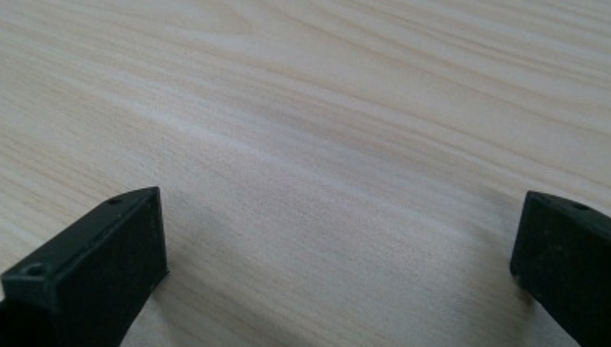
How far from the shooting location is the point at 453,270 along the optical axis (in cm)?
10.0

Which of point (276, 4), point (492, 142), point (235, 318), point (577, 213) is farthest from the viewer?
point (276, 4)

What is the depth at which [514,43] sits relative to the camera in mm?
136

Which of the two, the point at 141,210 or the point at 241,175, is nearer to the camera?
the point at 141,210

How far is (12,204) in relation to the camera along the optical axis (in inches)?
4.17

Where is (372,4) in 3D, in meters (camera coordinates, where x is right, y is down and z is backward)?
(0.027, -0.069, -0.145)

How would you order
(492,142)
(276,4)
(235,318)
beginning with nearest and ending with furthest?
1. (235,318)
2. (492,142)
3. (276,4)

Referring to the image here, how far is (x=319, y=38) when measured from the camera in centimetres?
13.6

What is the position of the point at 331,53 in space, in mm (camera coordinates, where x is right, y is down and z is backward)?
(10, -45, -133)

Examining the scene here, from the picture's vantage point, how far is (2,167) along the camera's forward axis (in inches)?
4.37

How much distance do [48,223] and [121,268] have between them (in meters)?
0.06

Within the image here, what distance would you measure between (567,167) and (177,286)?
0.404 feet

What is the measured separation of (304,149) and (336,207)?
0.02 m

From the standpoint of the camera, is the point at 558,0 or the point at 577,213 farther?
the point at 558,0

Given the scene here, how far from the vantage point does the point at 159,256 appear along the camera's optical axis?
8.3cm

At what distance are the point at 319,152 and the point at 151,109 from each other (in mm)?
59

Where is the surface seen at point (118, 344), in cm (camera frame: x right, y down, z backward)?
(-3.3, 3.1, -6.3)

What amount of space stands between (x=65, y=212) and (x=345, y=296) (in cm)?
8.5

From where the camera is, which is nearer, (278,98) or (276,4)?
(278,98)

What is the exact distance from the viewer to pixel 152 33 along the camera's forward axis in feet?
0.45

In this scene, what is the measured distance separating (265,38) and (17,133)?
0.09 metres

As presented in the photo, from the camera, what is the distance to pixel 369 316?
0.09 meters

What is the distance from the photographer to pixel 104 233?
6.0cm
